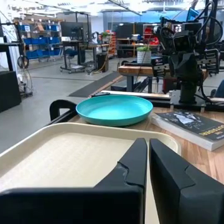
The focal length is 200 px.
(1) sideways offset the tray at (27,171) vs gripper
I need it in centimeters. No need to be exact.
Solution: It's 22 cm left.
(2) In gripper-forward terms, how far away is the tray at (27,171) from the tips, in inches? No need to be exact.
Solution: 9 in.
